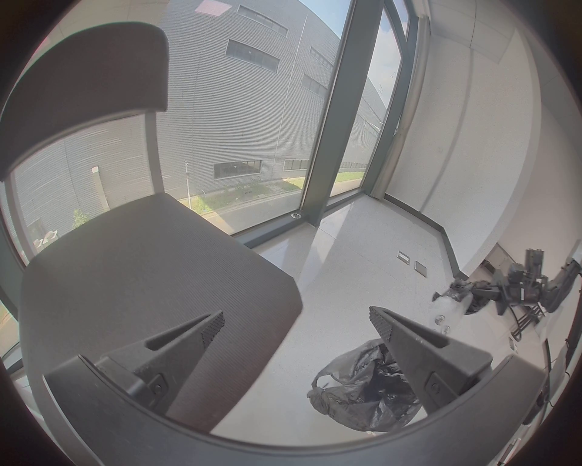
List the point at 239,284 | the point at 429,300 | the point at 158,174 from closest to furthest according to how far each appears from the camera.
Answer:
the point at 239,284, the point at 158,174, the point at 429,300

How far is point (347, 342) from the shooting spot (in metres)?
0.517

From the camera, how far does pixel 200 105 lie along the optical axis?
36.8 centimetres

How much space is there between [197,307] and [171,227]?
0.141 m

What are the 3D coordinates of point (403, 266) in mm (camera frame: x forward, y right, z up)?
(983, 819, -242)

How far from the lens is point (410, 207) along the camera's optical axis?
2.035m

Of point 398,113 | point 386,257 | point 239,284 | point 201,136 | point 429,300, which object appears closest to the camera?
point 239,284

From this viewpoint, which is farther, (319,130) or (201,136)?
(319,130)

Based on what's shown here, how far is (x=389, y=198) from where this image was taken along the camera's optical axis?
7.322 feet

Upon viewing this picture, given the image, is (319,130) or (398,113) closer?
(319,130)

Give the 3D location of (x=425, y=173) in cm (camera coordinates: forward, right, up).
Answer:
(173.4, 194.3, 86.6)

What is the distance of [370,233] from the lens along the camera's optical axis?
1.253 metres

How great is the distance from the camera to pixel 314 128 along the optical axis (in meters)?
0.813

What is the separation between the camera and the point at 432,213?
1.840 m

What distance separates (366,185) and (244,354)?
2.535 metres

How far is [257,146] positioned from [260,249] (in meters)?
0.514

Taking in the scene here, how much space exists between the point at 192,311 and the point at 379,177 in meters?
2.514

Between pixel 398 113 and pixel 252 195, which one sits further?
pixel 398 113

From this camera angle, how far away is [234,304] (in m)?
0.136

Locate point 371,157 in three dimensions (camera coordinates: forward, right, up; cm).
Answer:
(190.7, 111.8, 105.0)

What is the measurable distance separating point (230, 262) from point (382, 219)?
1777 millimetres

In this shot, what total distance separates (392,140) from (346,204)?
1205 mm

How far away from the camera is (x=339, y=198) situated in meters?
1.599
